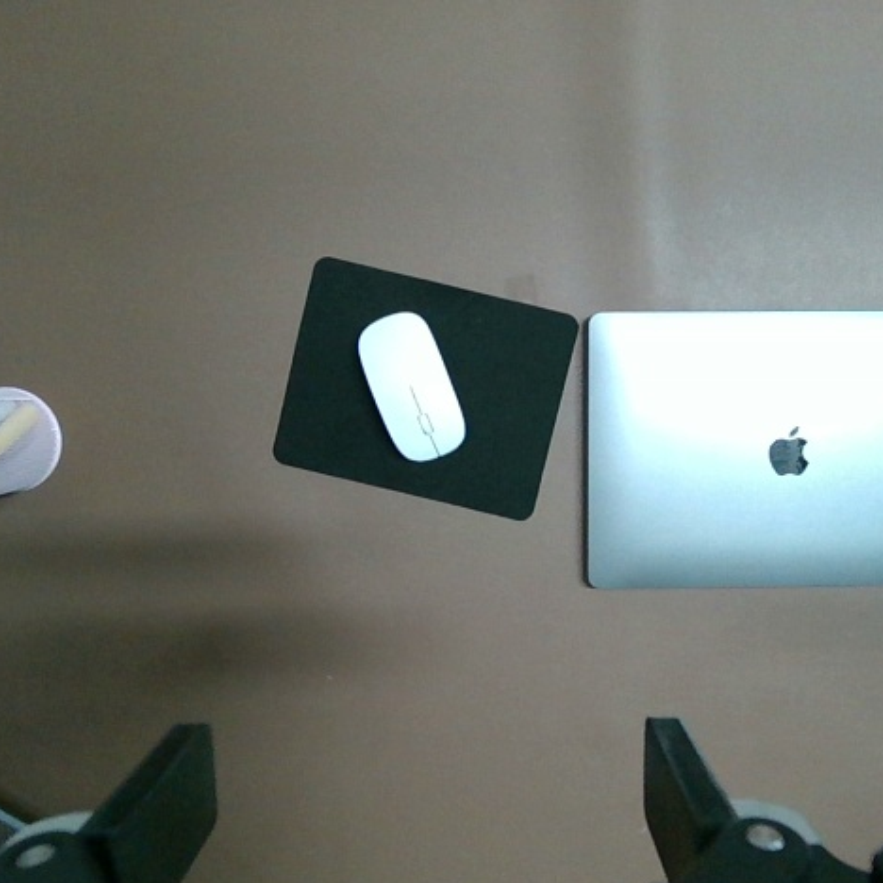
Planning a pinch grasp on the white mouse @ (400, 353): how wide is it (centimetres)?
My estimate is 5.5cm.

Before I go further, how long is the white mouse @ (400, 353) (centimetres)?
Around 11.1cm, longest side.

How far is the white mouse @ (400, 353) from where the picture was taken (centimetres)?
I'd estimate 53.5cm.

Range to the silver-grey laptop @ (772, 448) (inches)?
That's 21.8in.

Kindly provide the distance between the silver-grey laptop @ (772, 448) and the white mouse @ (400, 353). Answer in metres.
About 0.288m apart.

